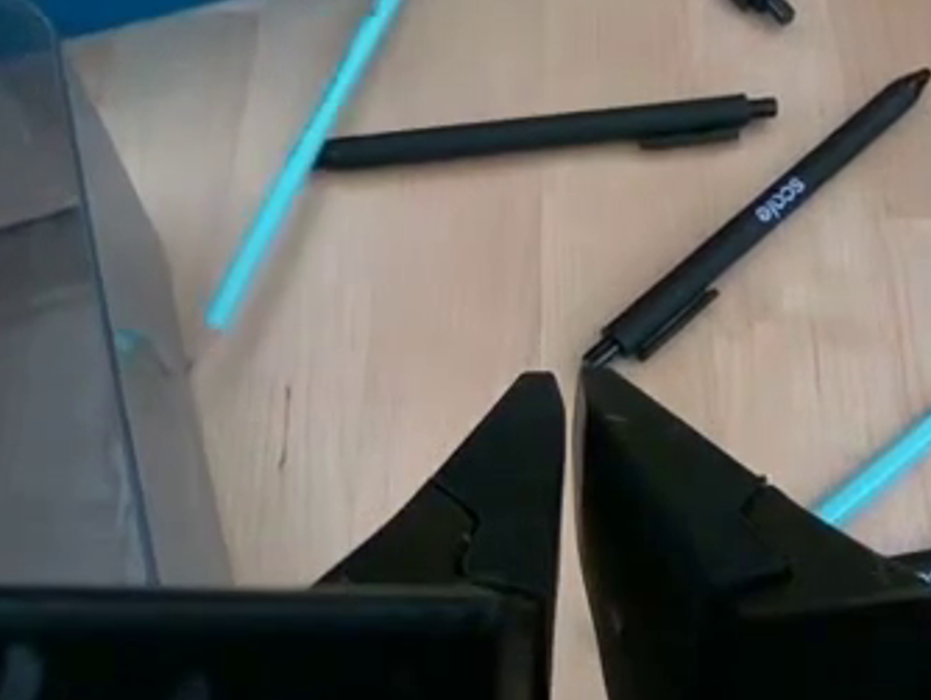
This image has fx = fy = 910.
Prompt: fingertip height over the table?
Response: 12.3 cm.

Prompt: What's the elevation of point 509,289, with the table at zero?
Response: 0.0 cm.

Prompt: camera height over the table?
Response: 23.0 cm.

